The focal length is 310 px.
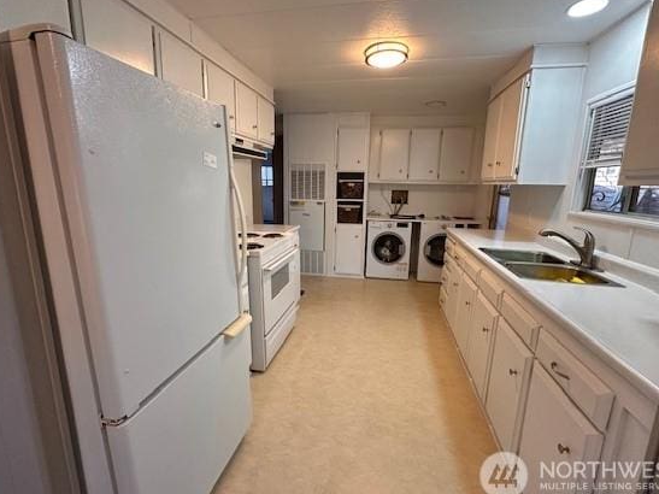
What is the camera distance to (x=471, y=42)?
7.22 ft

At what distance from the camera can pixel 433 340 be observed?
285 centimetres

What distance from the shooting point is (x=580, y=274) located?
1.83 metres

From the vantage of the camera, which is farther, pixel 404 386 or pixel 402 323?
pixel 402 323

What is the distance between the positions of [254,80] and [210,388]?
270 cm

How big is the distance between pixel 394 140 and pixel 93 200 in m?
4.40

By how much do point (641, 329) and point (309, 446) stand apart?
1.55 meters

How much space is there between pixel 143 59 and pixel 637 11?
8.96 feet

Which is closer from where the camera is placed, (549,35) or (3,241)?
(3,241)

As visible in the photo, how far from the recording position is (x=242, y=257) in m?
1.47

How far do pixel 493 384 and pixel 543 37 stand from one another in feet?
7.62

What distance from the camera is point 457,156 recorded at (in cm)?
448

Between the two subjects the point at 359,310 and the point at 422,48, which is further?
the point at 359,310

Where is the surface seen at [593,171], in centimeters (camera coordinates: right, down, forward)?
(187, -53, 217)

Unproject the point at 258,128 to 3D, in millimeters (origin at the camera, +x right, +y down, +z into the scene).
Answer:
(-697, -1166, 3036)

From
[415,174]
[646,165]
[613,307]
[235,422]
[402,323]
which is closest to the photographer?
[646,165]

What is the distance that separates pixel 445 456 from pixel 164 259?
1.68m

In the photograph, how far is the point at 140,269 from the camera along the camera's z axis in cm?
91

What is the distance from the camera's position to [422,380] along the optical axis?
7.46ft

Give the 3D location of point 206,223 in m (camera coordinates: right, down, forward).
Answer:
(-0.49, -0.09, 1.23)

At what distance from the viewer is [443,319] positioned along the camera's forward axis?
128 inches

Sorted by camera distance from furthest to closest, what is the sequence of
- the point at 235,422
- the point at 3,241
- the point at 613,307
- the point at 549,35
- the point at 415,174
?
the point at 415,174 > the point at 549,35 > the point at 235,422 > the point at 613,307 > the point at 3,241

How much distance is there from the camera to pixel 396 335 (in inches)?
115
